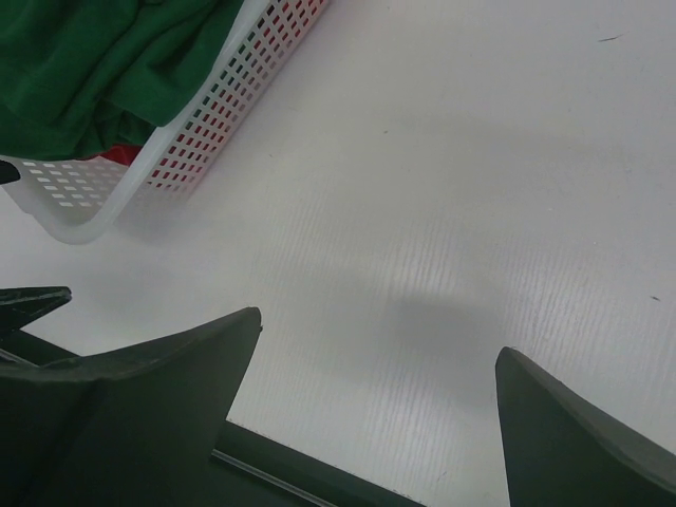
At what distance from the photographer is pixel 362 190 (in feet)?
1.084

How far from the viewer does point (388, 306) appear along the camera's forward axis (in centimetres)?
32.5

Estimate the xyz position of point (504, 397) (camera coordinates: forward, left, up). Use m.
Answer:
(0.127, -0.046, -0.041)

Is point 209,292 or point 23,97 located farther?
point 209,292

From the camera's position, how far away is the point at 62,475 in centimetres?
6.7

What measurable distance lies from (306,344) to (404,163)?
0.535 ft

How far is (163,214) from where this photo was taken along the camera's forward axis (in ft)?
1.179

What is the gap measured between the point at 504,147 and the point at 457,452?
23.1cm

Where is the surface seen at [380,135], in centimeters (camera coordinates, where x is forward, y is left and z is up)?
(33.0, -2.3, 9.9)

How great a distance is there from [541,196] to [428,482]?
0.228 metres

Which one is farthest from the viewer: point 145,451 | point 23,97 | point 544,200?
point 544,200

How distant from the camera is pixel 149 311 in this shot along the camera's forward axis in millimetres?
359

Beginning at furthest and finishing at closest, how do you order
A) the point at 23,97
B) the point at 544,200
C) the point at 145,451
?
the point at 544,200
the point at 23,97
the point at 145,451

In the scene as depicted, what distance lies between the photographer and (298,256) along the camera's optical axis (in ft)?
1.108

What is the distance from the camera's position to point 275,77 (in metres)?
0.347

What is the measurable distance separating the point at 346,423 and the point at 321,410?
22 mm

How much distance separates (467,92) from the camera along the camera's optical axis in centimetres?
31.9

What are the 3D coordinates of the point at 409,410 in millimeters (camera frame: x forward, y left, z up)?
(321, -44, -114)

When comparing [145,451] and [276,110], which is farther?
[276,110]

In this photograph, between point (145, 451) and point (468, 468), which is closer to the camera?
point (145, 451)

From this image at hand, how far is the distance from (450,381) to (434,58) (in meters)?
0.250

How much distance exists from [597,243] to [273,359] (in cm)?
25.9

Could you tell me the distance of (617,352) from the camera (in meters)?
0.295
